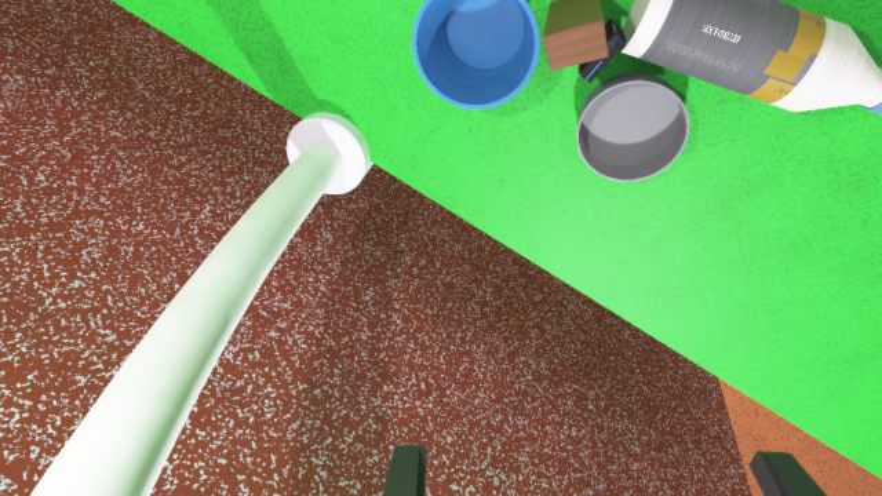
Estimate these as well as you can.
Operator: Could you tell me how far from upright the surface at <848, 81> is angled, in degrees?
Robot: 63°
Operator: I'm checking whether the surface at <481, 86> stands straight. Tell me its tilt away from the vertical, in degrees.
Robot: 13°
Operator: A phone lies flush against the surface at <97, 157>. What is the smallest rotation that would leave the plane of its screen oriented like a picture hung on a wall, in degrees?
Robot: 0°
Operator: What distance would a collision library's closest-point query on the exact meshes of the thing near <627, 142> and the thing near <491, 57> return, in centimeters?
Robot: 6.6 cm
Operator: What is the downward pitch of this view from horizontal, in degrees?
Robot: 53°
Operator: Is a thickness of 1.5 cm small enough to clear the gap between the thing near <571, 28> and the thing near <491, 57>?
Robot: no
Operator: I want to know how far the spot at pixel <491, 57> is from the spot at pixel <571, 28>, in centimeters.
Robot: 14.6 cm
